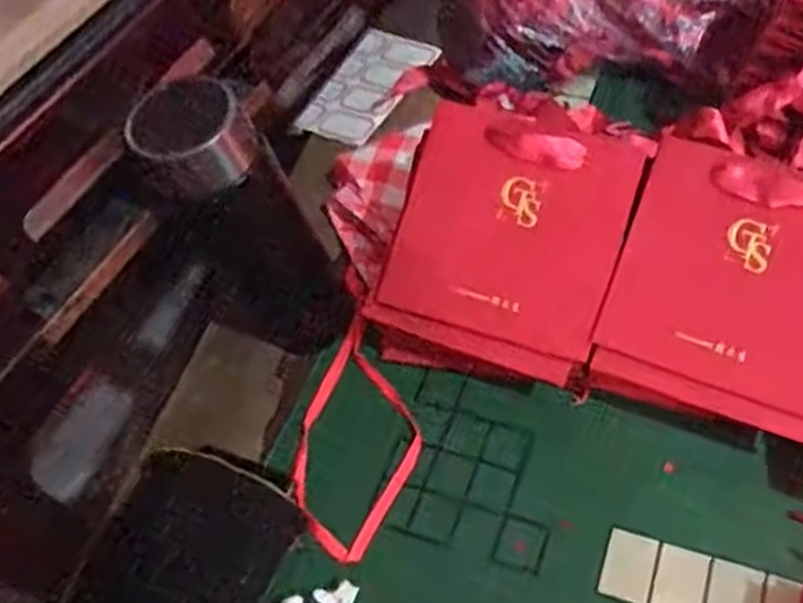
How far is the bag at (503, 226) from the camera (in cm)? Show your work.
Opposite edges: (554, 110), (474, 361)
Real size ~ 16.8 cm
Size in pixels = sqrt((554 - 474)**2 + (361 - 110)**2) = 263 px
Focal length ~ 770 px
Depth = focal length * real size / size in pixels = 770 * 16.8 / 263 = 49.2 cm
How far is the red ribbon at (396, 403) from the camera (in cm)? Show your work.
Opposite edges: (358, 314), (340, 563)
Real size ~ 16.6 cm
Size in pixels = sqrt((358 - 340)**2 + (563 - 314)**2) = 250 px
Depth = focal length * real size / size in pixels = 770 * 16.6 / 250 = 51.1 cm
